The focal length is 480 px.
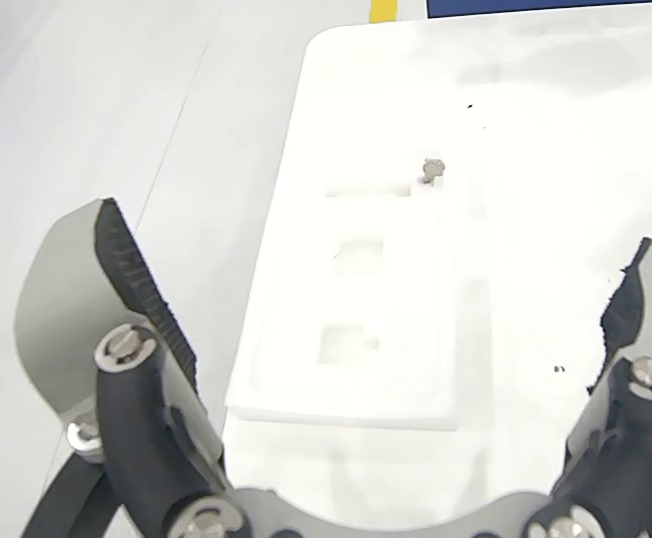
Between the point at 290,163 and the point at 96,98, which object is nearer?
the point at 290,163

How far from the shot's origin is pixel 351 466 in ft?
1.401

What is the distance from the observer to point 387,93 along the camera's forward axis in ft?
2.071

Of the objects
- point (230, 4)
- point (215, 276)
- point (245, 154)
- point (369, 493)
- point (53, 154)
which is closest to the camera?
point (369, 493)

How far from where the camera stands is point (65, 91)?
1.814 meters

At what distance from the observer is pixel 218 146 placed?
1.498m

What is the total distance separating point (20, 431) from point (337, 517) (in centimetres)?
109.2

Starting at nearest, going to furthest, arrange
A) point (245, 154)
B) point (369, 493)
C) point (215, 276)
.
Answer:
1. point (369, 493)
2. point (215, 276)
3. point (245, 154)

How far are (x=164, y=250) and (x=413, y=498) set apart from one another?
1.112 metres

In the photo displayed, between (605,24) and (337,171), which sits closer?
(337,171)

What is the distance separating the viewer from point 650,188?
472mm

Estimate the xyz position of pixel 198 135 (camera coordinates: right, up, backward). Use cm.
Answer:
(-40.3, 42.2, -154.3)

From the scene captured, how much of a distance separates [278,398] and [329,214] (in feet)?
0.645

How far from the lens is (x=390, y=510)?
40.3 cm

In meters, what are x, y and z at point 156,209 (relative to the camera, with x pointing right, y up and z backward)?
(-0.486, 0.172, -1.438)

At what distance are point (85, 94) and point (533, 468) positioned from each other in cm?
190.7

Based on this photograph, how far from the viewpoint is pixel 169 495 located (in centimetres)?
7.4

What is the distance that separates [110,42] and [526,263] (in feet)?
6.517

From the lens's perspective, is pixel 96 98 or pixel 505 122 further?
pixel 96 98

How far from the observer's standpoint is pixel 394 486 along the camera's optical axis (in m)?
0.412

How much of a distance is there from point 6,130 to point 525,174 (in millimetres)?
1906

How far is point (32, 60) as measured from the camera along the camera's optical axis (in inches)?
77.39

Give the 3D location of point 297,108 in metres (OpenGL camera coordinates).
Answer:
(-0.040, 0.220, -0.654)
